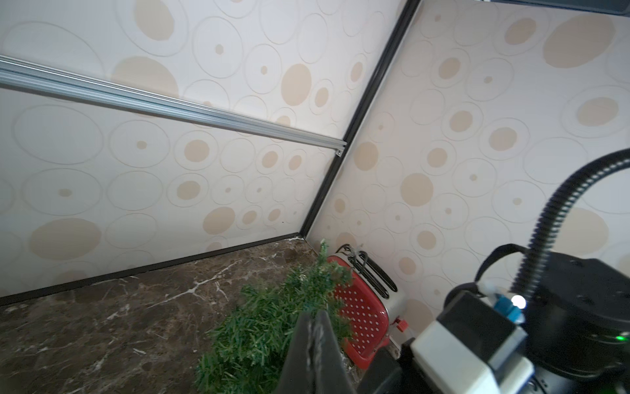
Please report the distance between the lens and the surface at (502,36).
About 57.8 centimeters.
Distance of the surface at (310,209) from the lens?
About 102.7 centimeters.
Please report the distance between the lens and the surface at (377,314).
About 56.7 centimeters.
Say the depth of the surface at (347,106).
About 81.0 centimeters.
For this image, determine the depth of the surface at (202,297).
About 59.1 centimeters.
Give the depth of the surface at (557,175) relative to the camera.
About 52.0 centimeters.
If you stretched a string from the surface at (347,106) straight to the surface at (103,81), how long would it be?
About 66.7 centimeters.
